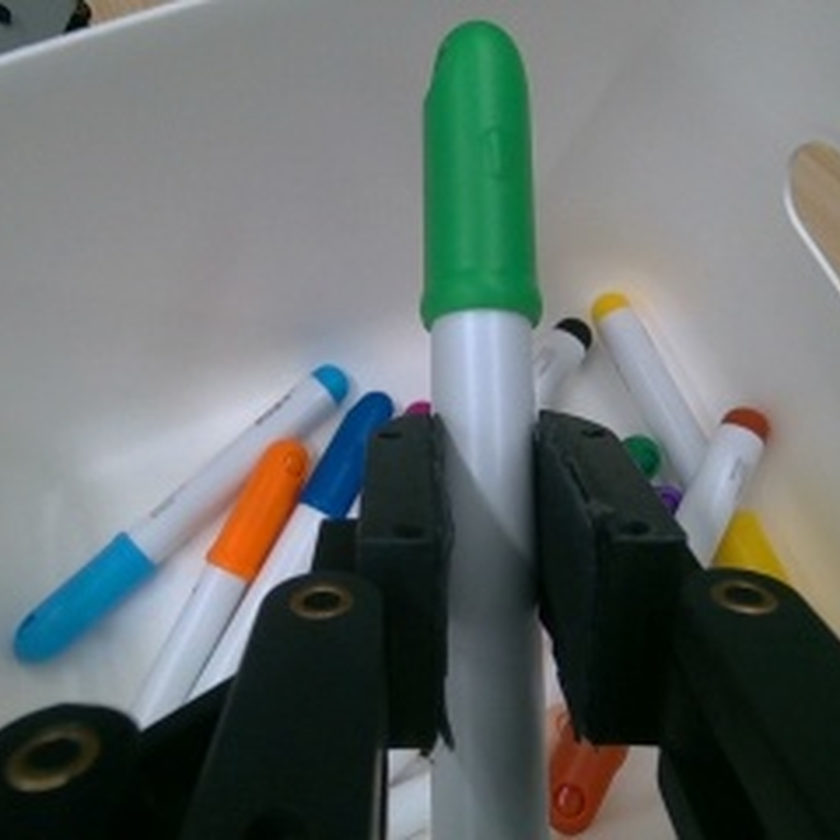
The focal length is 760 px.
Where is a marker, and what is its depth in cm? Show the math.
Pixel: (117, 568)
Edges: (19, 656), (342, 372)
Span in the image = sqrt((342 - 19)^2 + (656 - 372)^2) = 430 px
True span ≈ 13.5 cm
Distance from the camera = focal length * true span / span in the image = 760 * 13.5 / 430 = 23.9 cm
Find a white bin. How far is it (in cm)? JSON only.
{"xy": [26, 267], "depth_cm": 19.7}
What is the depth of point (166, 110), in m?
0.17
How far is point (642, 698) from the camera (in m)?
0.07
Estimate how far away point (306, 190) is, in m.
0.21
